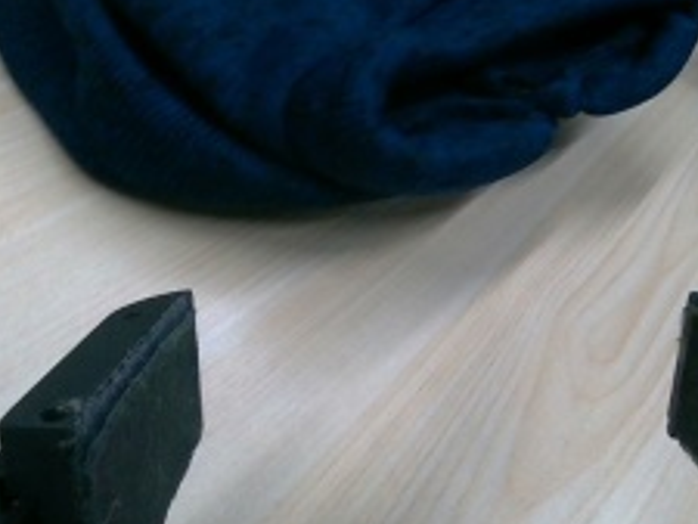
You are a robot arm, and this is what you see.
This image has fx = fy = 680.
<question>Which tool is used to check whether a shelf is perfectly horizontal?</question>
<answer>A spirit level</answer>
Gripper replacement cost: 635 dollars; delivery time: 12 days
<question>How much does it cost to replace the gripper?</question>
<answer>635 dollars</answer>
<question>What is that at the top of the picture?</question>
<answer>It is a bunched-up piece of dark blue fabric, possibly a garment or a towel.</answer>
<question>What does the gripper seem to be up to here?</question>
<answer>Probably approaching some fabric to grasp it</answer>
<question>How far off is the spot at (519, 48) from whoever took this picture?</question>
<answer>0.181 meters</answer>
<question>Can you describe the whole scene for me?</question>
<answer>A soft, dark blue piece of fabric lies in folds on a pale surface with a wood-grain pattern. Two black gripper fingers reach in from the left and right edges, held apart with nothing between them.</answer>
